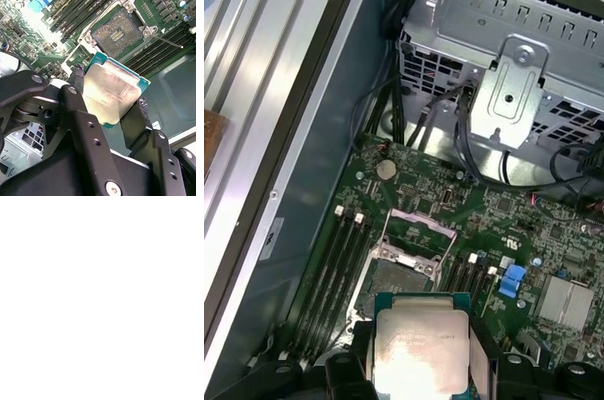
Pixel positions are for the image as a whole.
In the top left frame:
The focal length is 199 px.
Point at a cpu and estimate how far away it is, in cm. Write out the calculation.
Pixel: (112, 96)
Endpoints: (83, 76), (131, 106)
Size in the image = √((131 - 83)² + (106 - 76)²) = 57 px
Physical size ≈ 4.3 cm
Distance = focal length × physical size / size in the image = 199 × 4.3 / 57 = 15.0 cm
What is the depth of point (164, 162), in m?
0.092
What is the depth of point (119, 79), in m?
0.137
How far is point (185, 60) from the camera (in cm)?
30.4
